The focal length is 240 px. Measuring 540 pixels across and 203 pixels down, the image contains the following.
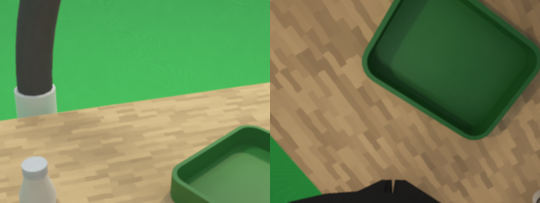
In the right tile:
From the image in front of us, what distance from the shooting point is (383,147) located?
44.5cm

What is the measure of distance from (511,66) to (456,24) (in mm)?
117

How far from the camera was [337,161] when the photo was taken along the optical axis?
1.500 ft

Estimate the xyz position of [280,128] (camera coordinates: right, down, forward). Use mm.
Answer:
(-219, 48, 443)

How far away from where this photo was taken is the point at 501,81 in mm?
397

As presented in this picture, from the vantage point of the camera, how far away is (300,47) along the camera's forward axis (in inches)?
15.82

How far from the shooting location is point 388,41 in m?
0.389

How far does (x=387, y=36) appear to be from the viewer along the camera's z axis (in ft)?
1.270

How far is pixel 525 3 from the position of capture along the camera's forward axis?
0.365 metres

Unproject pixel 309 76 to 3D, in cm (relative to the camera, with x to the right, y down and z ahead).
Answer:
(-15.7, -4.0, 41.5)

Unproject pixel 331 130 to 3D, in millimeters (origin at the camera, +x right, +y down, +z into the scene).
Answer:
(-131, 52, 440)

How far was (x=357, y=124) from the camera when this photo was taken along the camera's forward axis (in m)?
0.434

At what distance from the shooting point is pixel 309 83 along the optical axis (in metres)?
0.418

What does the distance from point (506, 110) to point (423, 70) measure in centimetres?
14.9
